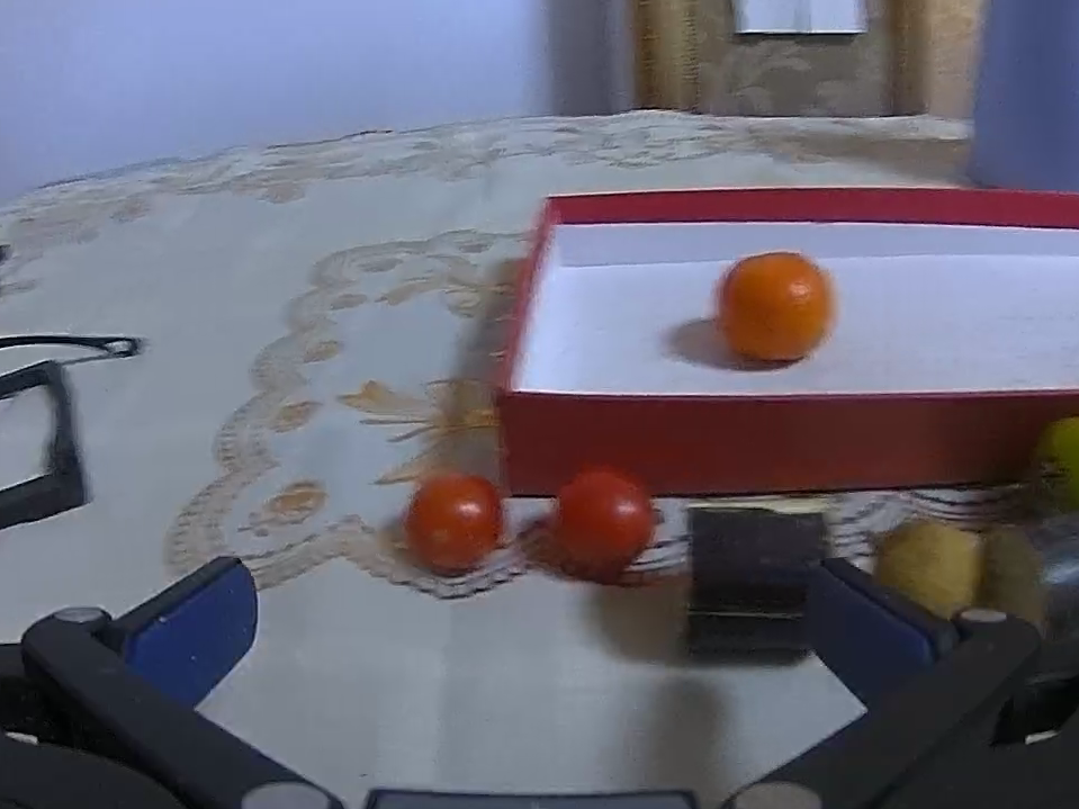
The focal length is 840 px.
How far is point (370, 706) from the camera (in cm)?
17.1
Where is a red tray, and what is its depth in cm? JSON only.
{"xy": [991, 316], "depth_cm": 31.6}
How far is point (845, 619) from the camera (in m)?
0.117
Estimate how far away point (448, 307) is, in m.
0.360
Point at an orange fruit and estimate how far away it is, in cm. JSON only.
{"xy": [772, 296], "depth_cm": 28.1}
